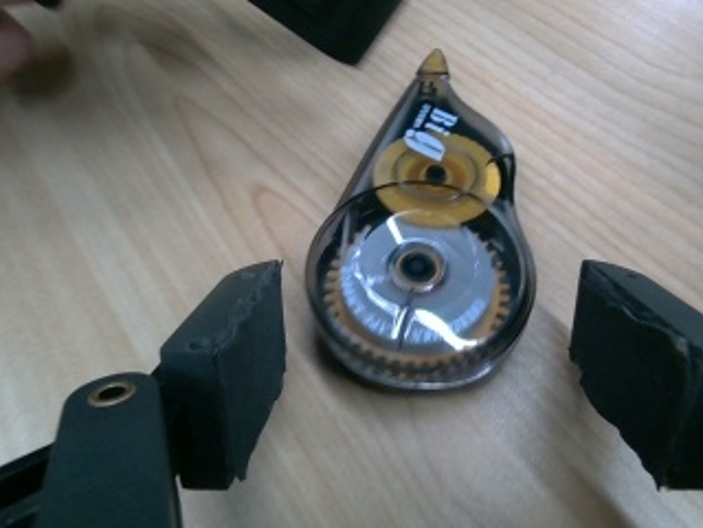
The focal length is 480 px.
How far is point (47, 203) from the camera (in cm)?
13.2
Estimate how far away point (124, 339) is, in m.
0.110
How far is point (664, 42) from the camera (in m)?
0.161
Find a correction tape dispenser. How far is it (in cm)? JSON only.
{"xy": [420, 278], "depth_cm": 10.0}
